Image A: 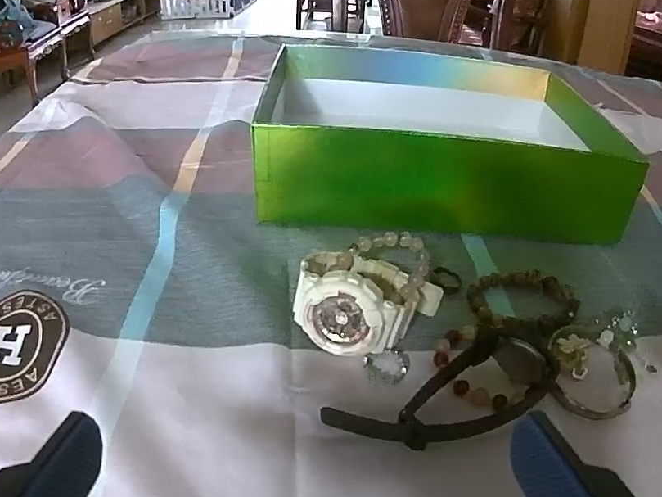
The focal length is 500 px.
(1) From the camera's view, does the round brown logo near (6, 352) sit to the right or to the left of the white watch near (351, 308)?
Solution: Left
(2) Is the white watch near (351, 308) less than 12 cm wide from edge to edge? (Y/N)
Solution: Y
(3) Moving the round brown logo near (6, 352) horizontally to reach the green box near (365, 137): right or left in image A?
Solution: Right
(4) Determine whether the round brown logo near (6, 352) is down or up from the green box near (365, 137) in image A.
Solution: Down
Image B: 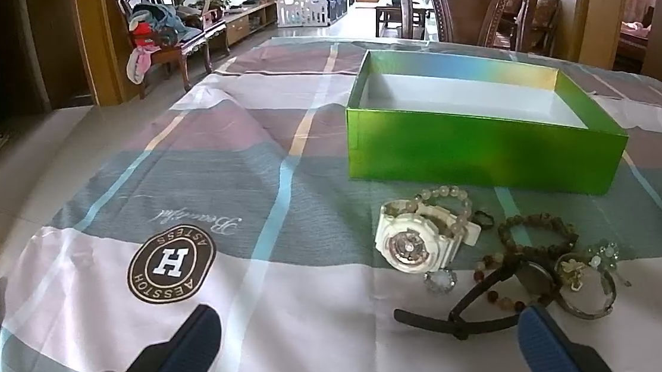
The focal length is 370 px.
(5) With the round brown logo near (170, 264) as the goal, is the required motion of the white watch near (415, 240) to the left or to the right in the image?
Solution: Left
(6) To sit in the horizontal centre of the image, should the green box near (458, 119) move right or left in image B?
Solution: Left
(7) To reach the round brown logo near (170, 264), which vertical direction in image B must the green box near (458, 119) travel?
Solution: Down
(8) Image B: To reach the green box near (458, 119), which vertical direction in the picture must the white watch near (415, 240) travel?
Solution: Up
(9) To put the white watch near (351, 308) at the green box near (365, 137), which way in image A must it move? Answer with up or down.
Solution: Up
